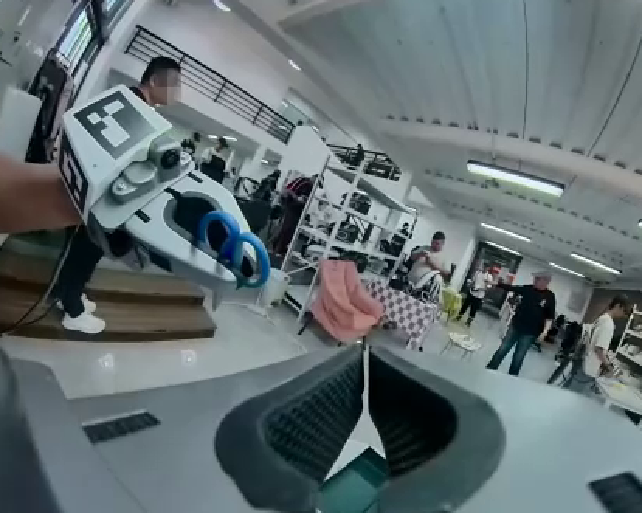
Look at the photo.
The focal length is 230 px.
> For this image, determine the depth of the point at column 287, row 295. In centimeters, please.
499.8 cm
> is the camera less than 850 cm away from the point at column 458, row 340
yes
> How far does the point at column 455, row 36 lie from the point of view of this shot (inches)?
70.8 in
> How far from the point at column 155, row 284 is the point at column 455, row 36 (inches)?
210.0 in
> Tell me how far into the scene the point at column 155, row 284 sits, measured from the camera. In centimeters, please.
331.4 cm
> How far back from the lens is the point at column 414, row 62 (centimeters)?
261.5 cm
